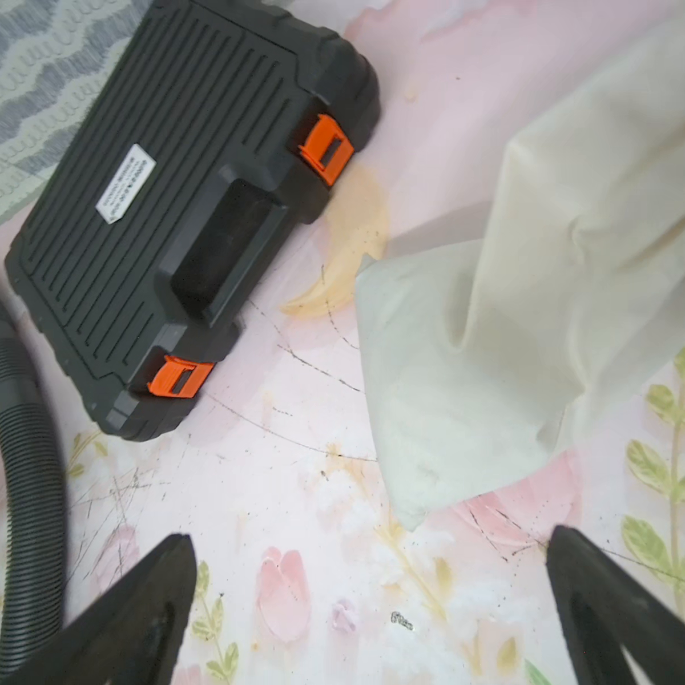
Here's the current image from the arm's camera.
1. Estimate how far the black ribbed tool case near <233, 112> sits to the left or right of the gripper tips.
left by 11.6 cm
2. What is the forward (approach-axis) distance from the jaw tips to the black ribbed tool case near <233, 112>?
30.3 cm
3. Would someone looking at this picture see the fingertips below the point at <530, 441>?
yes
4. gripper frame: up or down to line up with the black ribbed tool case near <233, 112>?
up
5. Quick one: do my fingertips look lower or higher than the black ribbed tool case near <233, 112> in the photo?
lower
